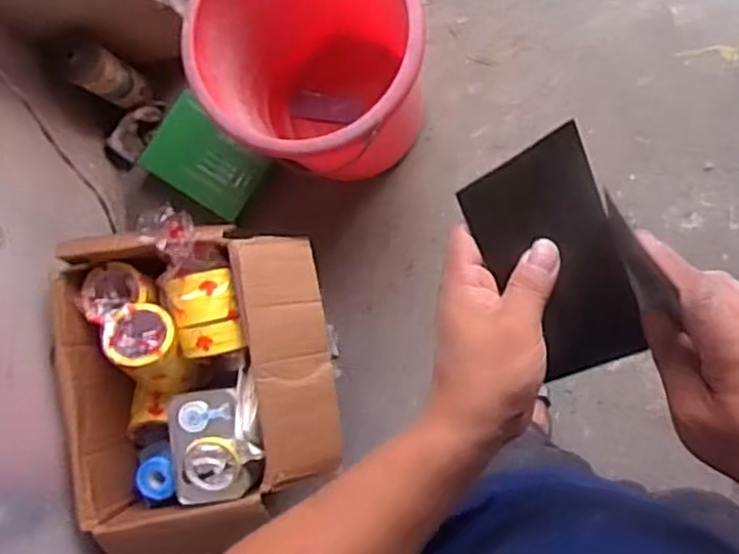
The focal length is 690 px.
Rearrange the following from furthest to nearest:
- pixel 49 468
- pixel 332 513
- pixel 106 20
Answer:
pixel 106 20
pixel 49 468
pixel 332 513

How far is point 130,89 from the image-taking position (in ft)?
4.780

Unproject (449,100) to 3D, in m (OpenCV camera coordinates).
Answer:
(0.171, -0.359, 1.418)

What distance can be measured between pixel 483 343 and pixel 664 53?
122.1 cm

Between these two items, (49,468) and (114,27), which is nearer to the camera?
(49,468)

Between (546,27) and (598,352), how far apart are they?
1.172 m

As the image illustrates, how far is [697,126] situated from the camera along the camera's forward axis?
1329 millimetres

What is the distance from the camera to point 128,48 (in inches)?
58.76

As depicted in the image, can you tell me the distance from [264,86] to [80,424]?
701mm

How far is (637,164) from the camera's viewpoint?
1.360 m

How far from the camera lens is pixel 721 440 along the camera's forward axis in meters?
0.315

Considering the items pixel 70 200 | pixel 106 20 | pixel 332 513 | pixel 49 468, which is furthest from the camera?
pixel 106 20

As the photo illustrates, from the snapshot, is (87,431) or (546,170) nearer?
(546,170)

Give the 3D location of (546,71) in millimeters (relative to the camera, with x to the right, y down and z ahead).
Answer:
(368, -420, 1391)

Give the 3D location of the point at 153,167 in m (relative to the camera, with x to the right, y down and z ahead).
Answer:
(-0.430, -0.221, 1.498)

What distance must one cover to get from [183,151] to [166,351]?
1.712 feet

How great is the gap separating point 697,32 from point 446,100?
518 mm

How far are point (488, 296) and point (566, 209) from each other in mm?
67

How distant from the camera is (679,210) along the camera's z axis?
4.369 feet

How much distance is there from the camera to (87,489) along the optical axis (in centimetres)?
111.3

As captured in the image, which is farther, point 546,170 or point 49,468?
point 49,468

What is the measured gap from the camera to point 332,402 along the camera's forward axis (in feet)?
3.735

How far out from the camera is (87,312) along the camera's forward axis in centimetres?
117.2
